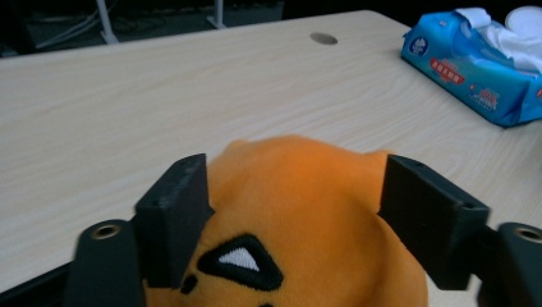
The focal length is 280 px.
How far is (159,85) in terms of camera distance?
31.4 cm

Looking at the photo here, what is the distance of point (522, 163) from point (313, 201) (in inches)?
12.67

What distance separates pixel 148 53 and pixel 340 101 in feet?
0.838

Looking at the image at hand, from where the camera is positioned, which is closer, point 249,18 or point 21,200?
point 21,200

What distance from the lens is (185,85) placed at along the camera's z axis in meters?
0.322

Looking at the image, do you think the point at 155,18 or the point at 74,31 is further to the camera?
the point at 155,18

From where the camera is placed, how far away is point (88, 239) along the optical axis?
0.061 m

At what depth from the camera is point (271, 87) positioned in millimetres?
344

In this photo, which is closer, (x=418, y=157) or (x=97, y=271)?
(x=97, y=271)

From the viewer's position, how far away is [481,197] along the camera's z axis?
0.861ft

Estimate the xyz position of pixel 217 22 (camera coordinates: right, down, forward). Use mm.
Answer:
(-382, -945, 1990)

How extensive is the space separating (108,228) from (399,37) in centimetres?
60.5

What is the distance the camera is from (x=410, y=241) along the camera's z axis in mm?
87

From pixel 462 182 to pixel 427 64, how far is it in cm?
22.4

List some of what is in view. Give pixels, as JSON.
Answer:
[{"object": "toy", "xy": [301, 173]}]

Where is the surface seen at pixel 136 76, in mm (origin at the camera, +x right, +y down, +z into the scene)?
(-157, -90, 320)

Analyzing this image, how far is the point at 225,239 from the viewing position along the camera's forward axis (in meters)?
0.112

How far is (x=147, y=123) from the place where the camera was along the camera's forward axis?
26.8 cm
